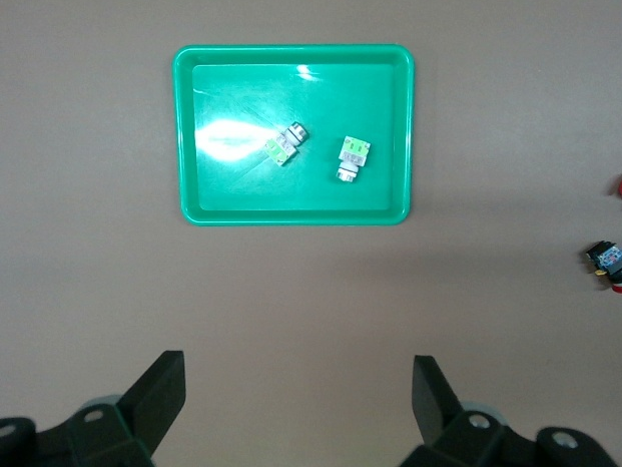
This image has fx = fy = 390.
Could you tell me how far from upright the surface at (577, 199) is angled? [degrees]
roughly 90 degrees

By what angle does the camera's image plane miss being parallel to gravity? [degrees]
roughly 80 degrees

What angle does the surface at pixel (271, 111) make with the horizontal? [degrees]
roughly 0 degrees

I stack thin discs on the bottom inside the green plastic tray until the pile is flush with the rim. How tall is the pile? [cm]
roughly 2.3cm

